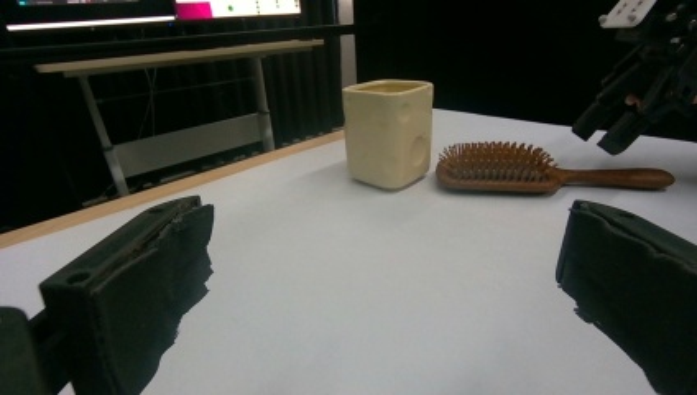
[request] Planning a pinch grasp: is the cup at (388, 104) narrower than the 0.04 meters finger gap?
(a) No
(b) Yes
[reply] a
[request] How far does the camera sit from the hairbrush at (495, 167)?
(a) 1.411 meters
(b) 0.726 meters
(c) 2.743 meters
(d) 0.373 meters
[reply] d
